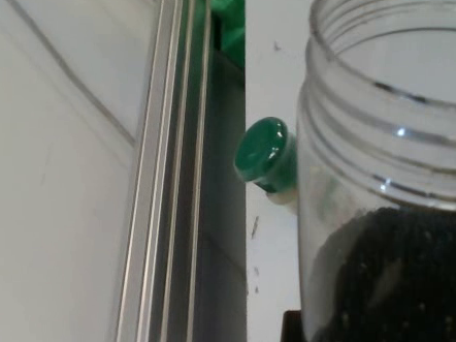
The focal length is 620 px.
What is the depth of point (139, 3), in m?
0.848
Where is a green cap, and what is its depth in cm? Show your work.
Pixel: (266, 159)
Endpoints: (266, 118), (266, 191)
Span in the image = 191 - 118 = 73 px
Real span: about 3.9 cm
Depth = focal length * real span / span in the image = 620 * 3.9 / 73 = 33.1 cm
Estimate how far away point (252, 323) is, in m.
0.431
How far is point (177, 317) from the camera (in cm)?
55.3
